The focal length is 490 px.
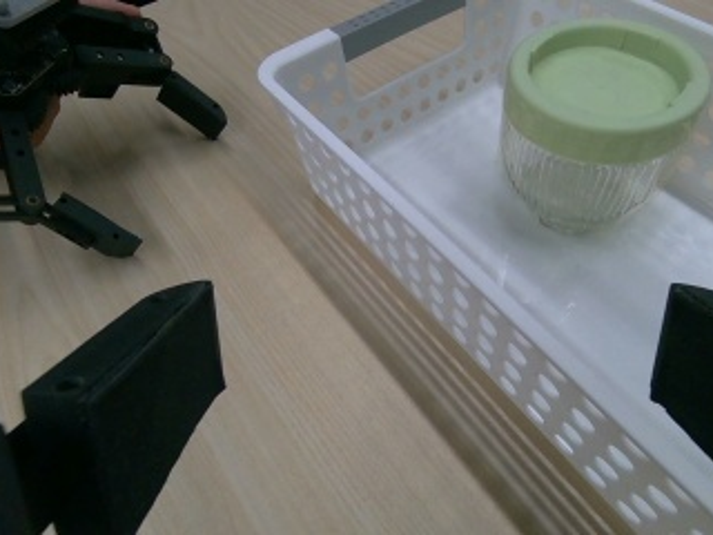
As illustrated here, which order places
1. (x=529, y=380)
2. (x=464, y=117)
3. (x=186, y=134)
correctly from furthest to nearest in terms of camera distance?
(x=186, y=134) → (x=464, y=117) → (x=529, y=380)

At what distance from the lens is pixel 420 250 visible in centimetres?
17.9

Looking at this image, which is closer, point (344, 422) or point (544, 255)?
point (344, 422)

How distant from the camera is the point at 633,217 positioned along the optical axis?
0.238m

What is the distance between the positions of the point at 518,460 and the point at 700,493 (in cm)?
8.1

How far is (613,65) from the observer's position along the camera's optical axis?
0.678 ft

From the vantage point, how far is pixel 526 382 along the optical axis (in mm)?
164

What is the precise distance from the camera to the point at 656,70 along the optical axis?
0.201 meters

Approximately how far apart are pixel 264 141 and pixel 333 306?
0.131m

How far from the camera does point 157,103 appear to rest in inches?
13.42

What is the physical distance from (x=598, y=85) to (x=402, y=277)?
11.9 centimetres

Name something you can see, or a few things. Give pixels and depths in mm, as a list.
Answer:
- white perforated basket [386,239]: 204 mm
- green lid [600,90]: 198 mm

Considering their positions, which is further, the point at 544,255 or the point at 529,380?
the point at 544,255

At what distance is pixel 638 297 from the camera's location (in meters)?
0.213

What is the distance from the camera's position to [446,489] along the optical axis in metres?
0.180

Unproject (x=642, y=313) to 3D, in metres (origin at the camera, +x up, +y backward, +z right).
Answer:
(-0.021, -0.209, 0.129)

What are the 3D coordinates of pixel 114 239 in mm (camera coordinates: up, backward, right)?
(14, -244, -117)

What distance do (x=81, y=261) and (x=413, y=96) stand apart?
20.2cm
